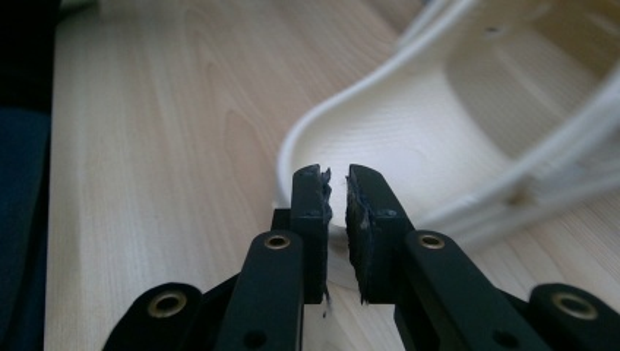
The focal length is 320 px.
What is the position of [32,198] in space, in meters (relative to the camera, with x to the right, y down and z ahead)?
(-0.170, 0.013, 0.194)

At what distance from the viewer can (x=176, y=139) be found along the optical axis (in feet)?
0.707

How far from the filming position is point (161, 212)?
0.187 m

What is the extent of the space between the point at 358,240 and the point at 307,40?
0.212 metres

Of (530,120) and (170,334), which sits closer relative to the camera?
(170,334)

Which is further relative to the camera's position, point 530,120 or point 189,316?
point 530,120

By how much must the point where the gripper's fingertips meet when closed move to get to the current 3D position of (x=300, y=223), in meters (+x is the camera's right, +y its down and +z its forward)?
(-0.011, 0.003, -0.033)

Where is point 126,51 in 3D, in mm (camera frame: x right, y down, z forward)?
(-159, -109, 276)

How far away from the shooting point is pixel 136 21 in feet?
0.984

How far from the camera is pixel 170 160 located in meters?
0.207

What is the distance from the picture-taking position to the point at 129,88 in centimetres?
25.0

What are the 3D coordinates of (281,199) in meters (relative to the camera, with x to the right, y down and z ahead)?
(-0.015, 0.013, 0.175)

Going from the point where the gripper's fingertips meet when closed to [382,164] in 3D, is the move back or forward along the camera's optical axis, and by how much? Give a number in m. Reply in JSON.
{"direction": "forward", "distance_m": 0.074}

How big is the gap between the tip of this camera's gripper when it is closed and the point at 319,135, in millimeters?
90

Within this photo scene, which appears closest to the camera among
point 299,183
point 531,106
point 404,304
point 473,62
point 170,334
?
point 170,334

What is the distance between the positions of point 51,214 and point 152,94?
106mm

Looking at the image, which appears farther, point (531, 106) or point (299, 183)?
point (531, 106)

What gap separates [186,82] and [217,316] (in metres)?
0.221

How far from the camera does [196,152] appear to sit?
0.682 feet

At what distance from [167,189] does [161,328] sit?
157mm

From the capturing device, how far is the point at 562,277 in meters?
0.144

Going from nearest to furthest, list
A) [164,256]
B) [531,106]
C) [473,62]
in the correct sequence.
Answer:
[164,256]
[531,106]
[473,62]

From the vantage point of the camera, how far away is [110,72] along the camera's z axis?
26.3 centimetres

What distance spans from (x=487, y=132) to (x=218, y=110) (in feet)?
0.580

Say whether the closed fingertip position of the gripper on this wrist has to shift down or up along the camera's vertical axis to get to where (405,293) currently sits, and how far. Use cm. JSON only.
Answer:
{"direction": "down", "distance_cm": 1.9}

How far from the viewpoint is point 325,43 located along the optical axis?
0.824 ft

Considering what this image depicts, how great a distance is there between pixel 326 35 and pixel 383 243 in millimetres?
221
